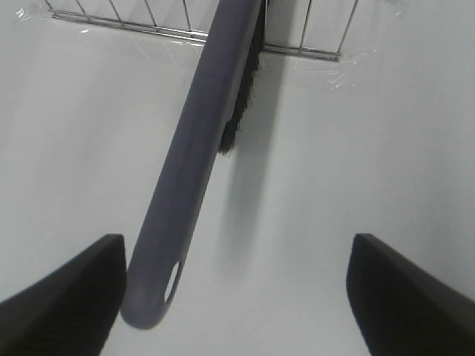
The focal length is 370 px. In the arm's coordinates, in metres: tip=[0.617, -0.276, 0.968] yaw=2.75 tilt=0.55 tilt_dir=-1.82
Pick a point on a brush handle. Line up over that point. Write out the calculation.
Brush handle: pixel (167, 230)
Spot straight below the gripper: (251, 243)
Offset right in the picture: about -0.045 m
Offset up in the picture: about 0.011 m
Picture right, in the arm's axes = (cos(yaw), sin(yaw)) = (cos(2.75), sin(2.75)) = (-0.924, 0.382)
Picture up, in the arm's axes = (-sin(yaw), cos(yaw)) = (-0.382, -0.924)
Move = offset right * picture right + offset up * picture up = -0.045 * (-0.924, 0.382) + 0.011 * (-0.382, -0.924) = (0.037, -0.027) m
New position = tip + move = (0.617, -0.276) + (0.037, -0.027) = (0.654, -0.303) m
Length of the move = sqrt(0.037^2 + (-0.027)^2) = 0.046 m
Lined up before moving (within 0.02 m)? 0.046 >= 0.02, so no
